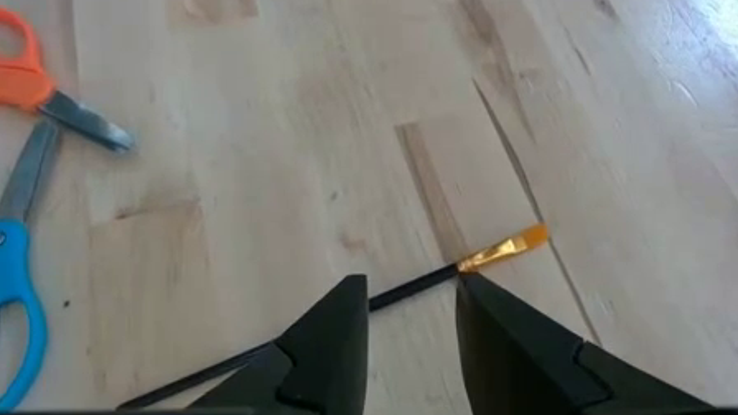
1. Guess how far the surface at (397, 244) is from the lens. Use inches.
8.5 inches.
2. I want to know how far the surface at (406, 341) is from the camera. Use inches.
7.8 inches.
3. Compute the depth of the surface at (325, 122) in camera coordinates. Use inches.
9.4 inches.
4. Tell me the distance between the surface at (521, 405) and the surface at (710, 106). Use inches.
9.3 inches.
